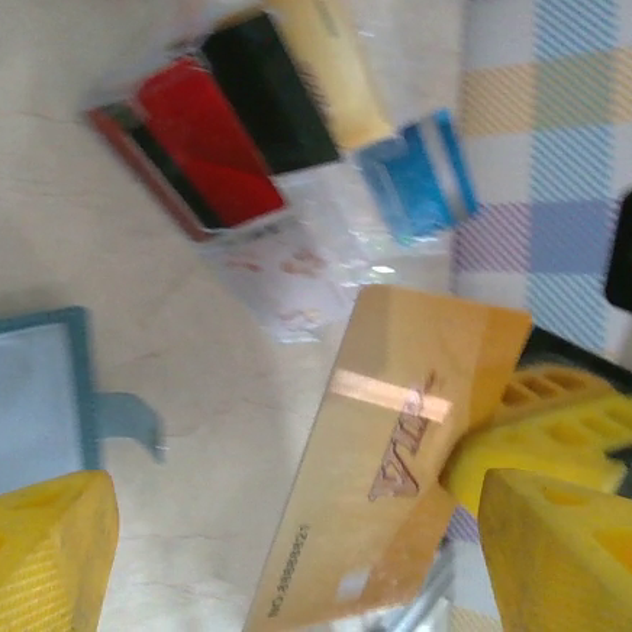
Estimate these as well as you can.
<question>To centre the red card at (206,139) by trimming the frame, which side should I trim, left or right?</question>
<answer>right</answer>
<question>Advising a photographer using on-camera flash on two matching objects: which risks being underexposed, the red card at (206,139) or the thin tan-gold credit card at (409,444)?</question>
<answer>the red card</answer>
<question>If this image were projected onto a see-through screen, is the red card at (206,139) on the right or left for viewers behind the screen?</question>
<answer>right</answer>
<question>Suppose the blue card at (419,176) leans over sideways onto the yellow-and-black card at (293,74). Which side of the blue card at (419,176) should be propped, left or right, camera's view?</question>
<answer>left</answer>
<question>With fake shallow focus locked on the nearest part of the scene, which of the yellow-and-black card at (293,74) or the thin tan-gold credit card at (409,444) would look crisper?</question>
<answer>the thin tan-gold credit card</answer>
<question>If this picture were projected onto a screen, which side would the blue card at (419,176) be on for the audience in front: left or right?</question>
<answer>right</answer>
